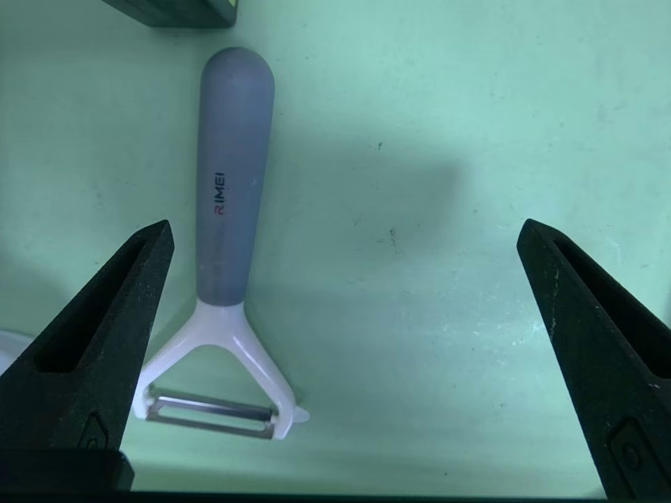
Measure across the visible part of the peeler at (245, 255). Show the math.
Real size ≈ 13.9 cm
Opposite edges: (217, 432), (274, 83)
Apparent size = √((274 - 217)² + (432 - 83)²) = 354 px
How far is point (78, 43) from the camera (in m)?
0.165
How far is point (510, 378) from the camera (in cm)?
17.5
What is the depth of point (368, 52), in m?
0.156
